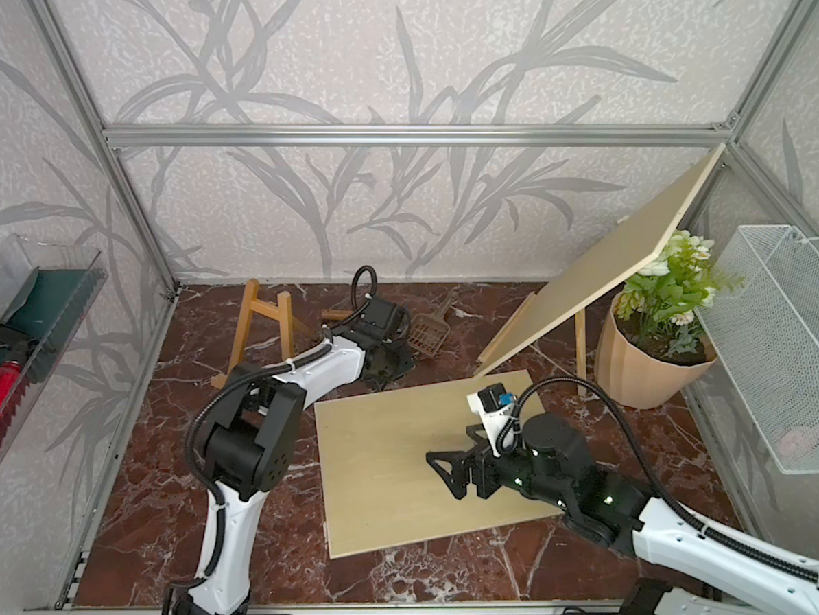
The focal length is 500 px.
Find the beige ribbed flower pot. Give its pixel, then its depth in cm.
(625, 375), 93.2 cm
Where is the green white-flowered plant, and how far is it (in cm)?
(669, 296), 84.0 cm
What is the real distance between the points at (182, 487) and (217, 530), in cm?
36.1
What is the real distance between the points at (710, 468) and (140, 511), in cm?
102.9
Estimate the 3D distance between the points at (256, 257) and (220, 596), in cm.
78.2
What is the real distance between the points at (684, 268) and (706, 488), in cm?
40.2
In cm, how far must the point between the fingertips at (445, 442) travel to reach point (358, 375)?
17.0
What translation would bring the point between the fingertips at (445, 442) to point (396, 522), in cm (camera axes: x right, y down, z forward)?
-7.4, 15.6, 8.6
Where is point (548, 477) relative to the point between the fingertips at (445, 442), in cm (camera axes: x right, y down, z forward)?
10.6, 0.5, -16.2
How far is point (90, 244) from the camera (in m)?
0.960
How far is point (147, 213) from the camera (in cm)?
110.1
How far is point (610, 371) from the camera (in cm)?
96.2
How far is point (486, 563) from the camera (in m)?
0.826
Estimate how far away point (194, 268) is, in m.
1.240
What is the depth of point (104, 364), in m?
1.007
